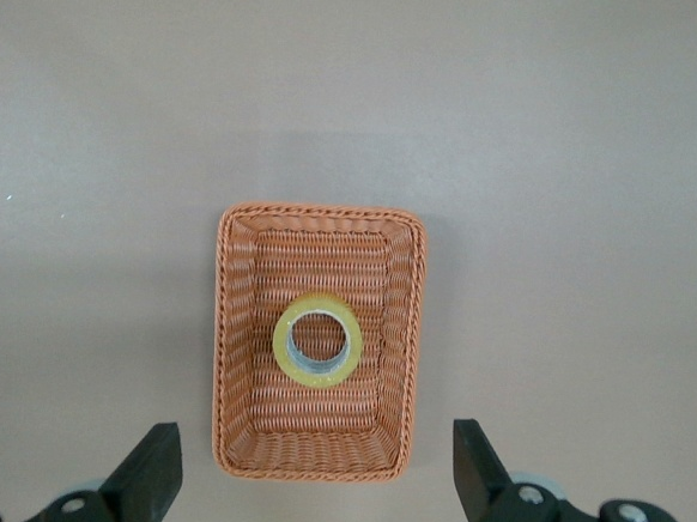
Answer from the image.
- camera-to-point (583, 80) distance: 58.3 cm
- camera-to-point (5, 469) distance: 61.6 cm
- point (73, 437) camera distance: 61.8 cm
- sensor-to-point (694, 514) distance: 65.4 cm
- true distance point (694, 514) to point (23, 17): 110.9 cm
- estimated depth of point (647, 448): 64.2 cm
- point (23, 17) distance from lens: 56.1 cm
